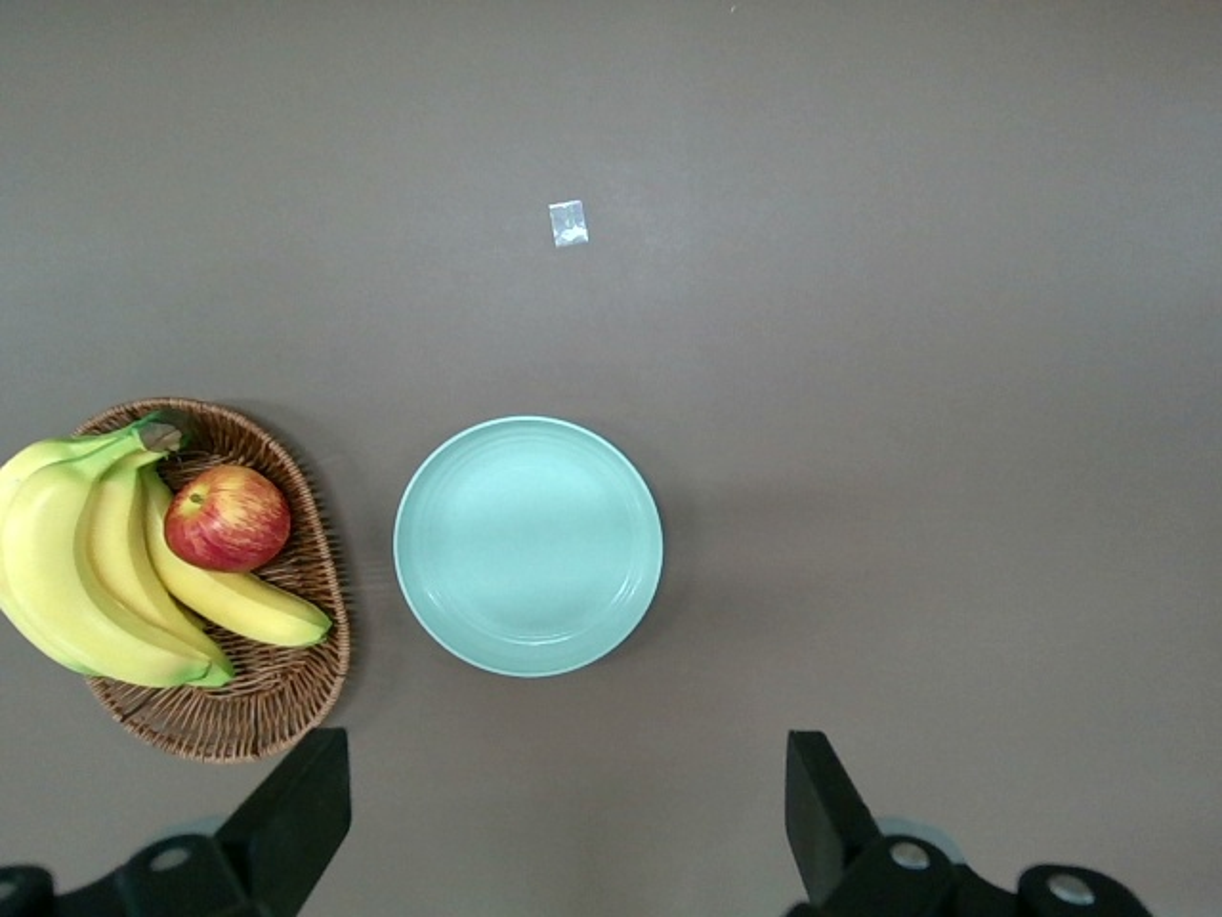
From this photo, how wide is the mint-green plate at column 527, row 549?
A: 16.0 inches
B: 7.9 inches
B
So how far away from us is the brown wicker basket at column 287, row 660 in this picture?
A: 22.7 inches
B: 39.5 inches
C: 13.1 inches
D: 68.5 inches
A
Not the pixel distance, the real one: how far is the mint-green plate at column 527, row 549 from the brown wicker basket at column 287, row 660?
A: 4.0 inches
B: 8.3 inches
B
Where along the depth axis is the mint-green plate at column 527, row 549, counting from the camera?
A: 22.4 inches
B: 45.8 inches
A
